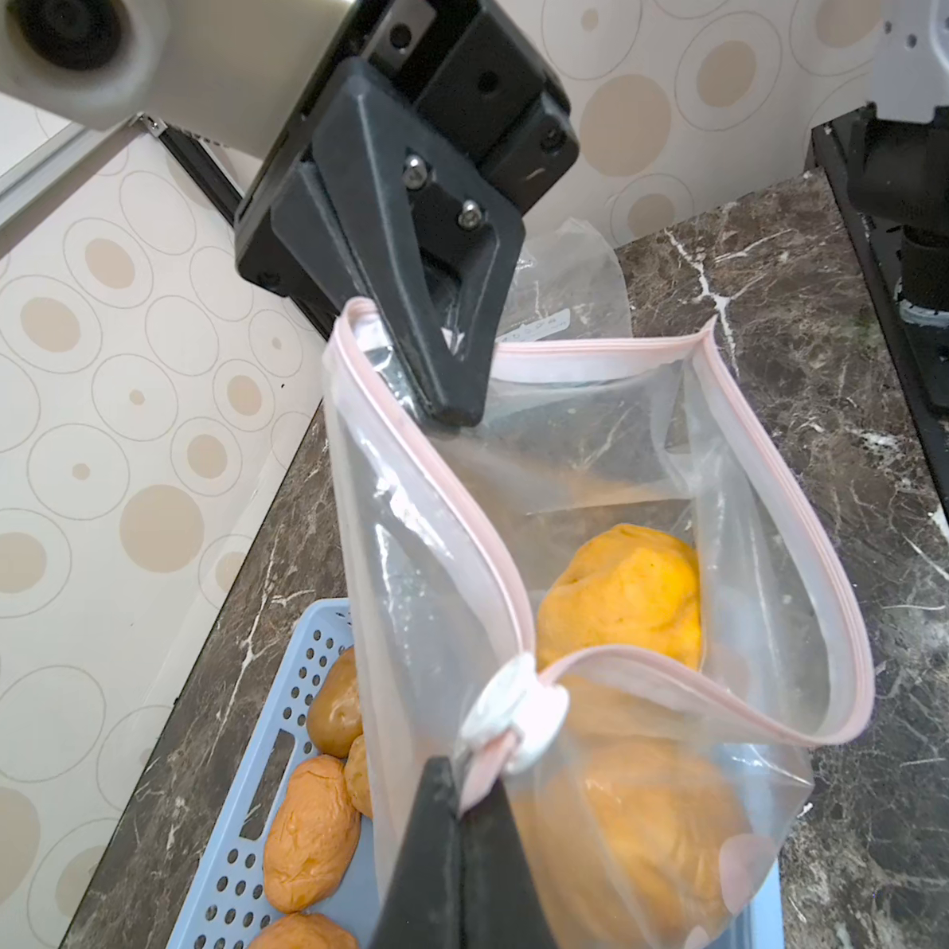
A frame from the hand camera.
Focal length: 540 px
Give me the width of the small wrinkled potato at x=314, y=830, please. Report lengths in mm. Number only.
59
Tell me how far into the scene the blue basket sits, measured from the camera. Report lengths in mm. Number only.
354
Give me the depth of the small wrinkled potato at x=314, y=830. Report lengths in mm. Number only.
362
